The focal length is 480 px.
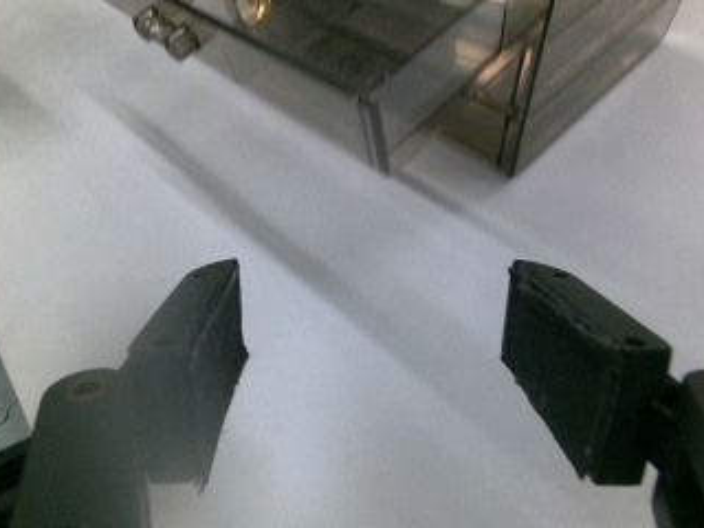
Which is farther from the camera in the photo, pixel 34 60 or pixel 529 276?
pixel 34 60

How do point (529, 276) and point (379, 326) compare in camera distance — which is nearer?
point (529, 276)

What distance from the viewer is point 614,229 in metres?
0.204

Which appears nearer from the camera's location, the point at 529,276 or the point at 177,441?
the point at 177,441

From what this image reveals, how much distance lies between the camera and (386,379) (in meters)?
0.181

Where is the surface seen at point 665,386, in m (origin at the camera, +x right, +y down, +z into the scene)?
(0.045, 0.018, 0.070)

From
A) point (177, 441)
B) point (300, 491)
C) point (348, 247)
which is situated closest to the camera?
point (177, 441)

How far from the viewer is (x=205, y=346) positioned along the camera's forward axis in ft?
0.245

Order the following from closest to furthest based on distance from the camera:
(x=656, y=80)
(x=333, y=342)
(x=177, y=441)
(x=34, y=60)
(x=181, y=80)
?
1. (x=177, y=441)
2. (x=333, y=342)
3. (x=656, y=80)
4. (x=181, y=80)
5. (x=34, y=60)

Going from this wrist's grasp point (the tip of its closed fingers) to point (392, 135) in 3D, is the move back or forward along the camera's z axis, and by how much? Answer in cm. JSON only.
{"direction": "forward", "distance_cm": 2.9}

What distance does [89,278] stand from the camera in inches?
8.89

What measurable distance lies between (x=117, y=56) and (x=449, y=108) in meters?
0.280

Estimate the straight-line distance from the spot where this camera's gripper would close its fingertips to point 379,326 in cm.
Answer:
8.2

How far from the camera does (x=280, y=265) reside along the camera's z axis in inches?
8.48

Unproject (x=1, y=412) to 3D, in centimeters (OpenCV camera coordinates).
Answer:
(-20.6, 8.7, 26.8)

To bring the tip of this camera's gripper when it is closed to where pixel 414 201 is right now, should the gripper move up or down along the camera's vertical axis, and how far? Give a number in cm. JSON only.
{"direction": "up", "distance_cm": 3.8}

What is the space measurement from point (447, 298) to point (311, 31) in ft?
0.562

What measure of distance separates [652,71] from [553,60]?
10.9 cm

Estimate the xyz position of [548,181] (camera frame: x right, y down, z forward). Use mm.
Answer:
(90, -38, 222)

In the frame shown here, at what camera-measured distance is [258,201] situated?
238 mm

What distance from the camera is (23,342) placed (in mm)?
210

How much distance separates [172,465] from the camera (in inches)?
2.81

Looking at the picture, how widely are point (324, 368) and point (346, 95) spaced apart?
10.3cm

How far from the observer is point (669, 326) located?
7.05 inches

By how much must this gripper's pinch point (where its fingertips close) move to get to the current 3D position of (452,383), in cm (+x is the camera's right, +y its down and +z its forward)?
(3.3, 3.6, 6.5)

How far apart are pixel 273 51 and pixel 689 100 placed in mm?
209

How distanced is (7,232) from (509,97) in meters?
0.261
